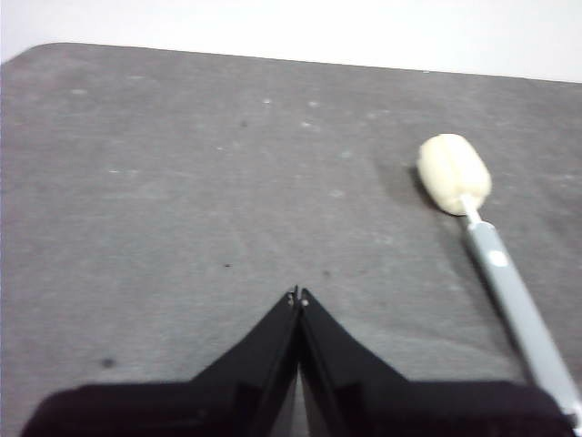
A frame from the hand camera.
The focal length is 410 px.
**Next target the grey handle: what gripper-frame move gets the fingertips there? A rough figure will do. Say it as you would aloud.**
Right by fourteen centimetres, then down by nine centimetres, then forward by nine centimetres.

